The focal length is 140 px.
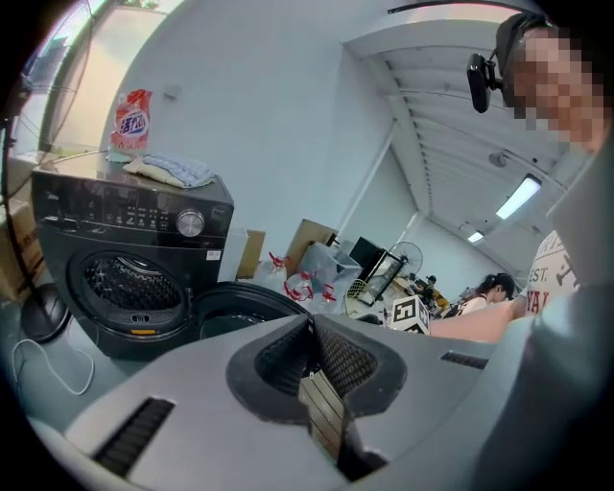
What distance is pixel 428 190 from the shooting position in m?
2.894

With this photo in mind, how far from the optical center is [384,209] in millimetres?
2588

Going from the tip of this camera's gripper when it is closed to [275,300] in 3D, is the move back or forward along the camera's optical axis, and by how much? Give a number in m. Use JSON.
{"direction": "forward", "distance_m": 0.234}

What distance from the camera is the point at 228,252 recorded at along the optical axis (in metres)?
0.958

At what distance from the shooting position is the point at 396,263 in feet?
8.186

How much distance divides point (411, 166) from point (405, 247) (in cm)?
171.5

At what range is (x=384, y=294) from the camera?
3092mm

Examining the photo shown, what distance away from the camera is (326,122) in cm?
102.2

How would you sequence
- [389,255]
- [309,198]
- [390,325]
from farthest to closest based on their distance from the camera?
[389,255], [309,198], [390,325]

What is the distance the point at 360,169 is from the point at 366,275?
1.654 m

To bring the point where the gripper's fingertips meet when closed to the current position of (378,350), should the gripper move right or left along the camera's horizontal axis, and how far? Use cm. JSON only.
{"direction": "right", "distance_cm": 2.6}

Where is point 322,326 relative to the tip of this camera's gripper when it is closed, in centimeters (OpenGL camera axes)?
(0.2, -0.5, 1.7)

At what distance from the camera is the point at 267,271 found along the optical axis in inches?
41.27

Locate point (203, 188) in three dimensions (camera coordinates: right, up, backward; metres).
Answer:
(-0.302, 0.159, -0.349)

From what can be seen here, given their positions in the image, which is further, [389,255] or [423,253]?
[423,253]

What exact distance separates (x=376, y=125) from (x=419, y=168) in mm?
1649

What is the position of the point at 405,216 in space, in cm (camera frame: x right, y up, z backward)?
(270.4, 76.4, -357.8)

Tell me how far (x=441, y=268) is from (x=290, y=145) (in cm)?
551.0

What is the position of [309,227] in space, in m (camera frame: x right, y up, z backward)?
(0.009, 0.170, -1.550)

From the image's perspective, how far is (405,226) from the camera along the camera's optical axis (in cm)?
404.7

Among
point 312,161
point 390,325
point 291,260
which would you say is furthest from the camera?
point 291,260

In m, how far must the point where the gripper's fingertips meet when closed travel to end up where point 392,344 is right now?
0.062

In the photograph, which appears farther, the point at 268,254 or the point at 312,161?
the point at 268,254

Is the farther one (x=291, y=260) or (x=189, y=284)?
(x=291, y=260)

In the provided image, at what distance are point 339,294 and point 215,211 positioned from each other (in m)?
1.379

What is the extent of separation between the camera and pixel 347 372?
0.223 feet

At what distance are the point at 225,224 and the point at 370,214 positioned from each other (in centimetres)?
242.0
